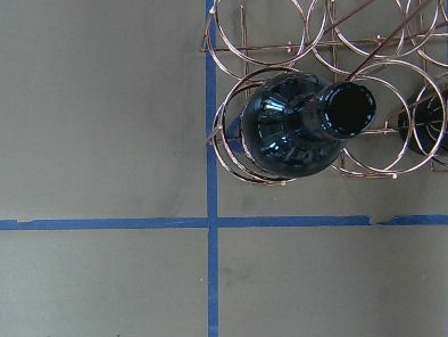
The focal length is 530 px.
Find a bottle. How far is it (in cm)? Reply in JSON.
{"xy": [299, 118], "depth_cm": 31.0}
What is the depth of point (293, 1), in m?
0.48
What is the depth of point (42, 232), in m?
0.51
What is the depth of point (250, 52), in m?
0.51
